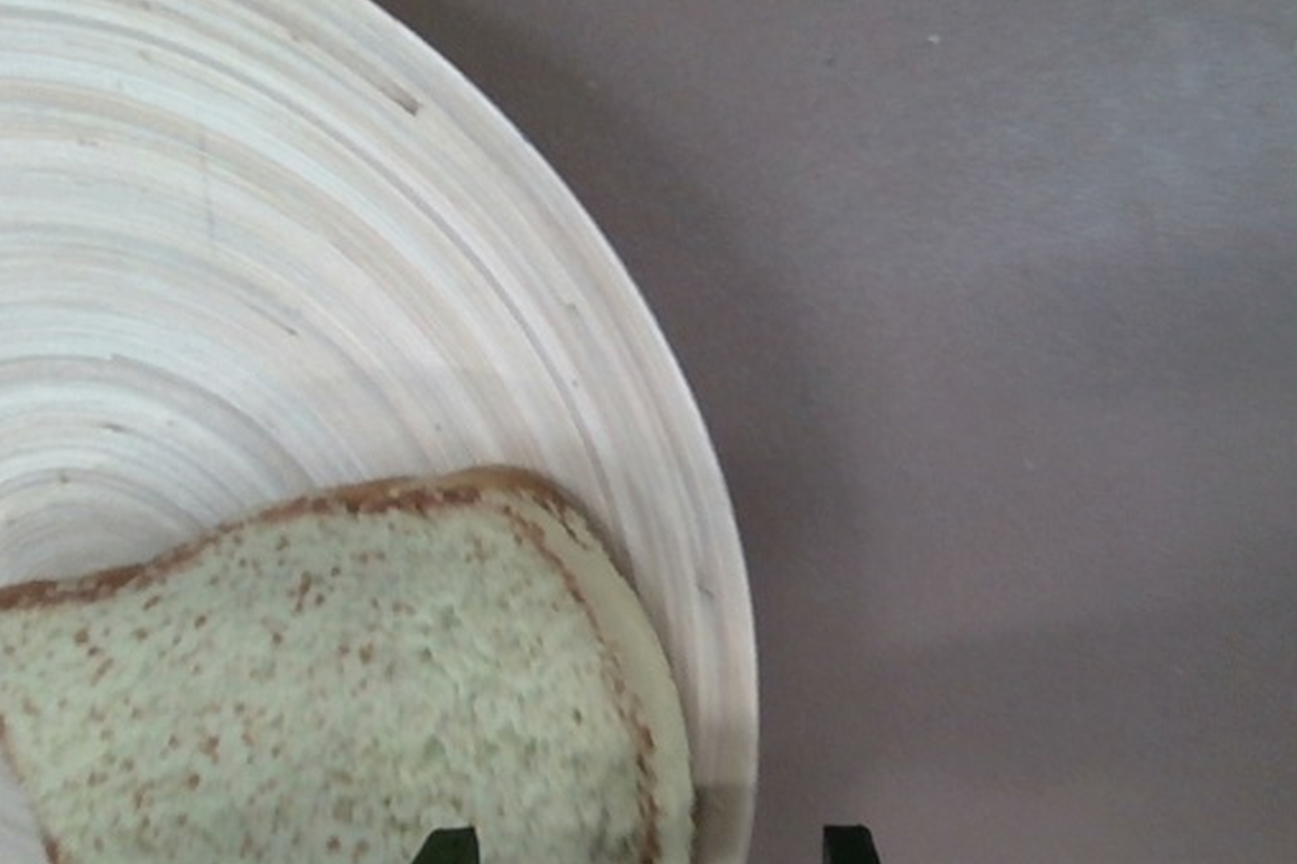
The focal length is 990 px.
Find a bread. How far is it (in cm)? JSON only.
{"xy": [240, 720], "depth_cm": 19.1}
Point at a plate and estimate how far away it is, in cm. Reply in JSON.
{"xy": [230, 256], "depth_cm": 19.5}
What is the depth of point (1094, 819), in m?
0.229
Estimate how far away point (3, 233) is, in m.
0.195
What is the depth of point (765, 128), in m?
0.206
